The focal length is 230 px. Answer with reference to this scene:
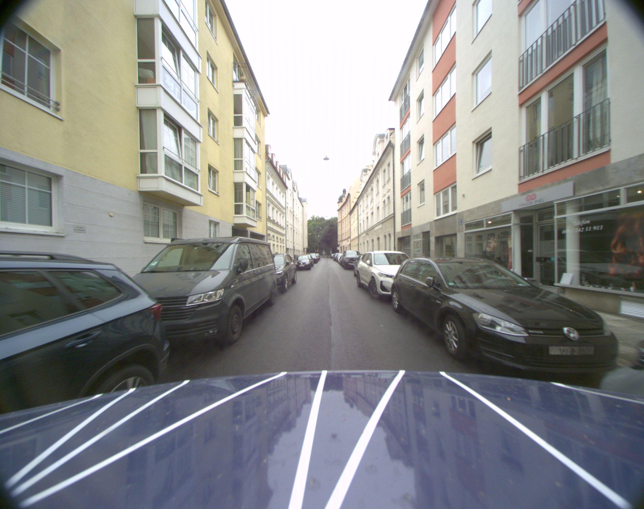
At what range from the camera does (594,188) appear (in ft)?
16.3

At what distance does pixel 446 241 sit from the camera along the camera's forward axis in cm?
1177

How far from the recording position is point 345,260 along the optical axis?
73.5ft

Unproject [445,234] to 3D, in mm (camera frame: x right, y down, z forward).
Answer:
(6116, -969, 11308)

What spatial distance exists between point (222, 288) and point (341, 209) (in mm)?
74363

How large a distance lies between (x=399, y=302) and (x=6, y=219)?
8.02 metres

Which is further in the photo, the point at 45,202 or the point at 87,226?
the point at 87,226

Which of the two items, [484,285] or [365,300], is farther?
[365,300]

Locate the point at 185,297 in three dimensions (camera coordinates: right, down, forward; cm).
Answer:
(-205, 64, 347)

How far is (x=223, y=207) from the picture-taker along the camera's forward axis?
41.5ft

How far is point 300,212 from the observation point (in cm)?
4902

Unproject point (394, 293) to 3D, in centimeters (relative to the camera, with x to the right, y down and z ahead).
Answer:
(194, 103, 607)

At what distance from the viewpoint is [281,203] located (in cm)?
2906

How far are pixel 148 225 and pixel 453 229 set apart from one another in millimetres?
12184

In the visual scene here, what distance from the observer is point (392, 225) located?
20619 mm

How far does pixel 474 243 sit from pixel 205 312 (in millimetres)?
10378

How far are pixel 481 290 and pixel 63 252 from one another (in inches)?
351

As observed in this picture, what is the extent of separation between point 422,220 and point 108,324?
14802mm

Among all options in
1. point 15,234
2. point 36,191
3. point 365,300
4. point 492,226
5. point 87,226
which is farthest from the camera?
point 492,226

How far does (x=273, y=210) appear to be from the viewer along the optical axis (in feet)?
82.9

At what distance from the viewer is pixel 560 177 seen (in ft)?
18.7

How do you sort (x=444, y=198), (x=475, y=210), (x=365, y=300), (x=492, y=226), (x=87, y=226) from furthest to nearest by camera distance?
1. (x=444, y=198)
2. (x=492, y=226)
3. (x=475, y=210)
4. (x=365, y=300)
5. (x=87, y=226)

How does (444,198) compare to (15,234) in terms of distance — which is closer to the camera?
(15,234)
